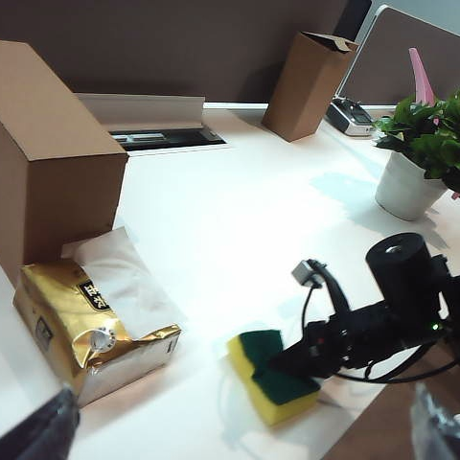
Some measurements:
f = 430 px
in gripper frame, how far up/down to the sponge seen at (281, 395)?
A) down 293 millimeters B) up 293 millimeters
A)
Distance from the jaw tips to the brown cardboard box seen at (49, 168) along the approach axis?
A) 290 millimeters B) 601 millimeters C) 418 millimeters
A)
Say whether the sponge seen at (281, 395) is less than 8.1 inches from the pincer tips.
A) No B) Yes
A)
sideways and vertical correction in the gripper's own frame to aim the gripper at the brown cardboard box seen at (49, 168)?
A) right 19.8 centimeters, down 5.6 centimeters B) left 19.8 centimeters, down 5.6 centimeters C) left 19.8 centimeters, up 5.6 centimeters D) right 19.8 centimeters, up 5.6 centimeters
B)
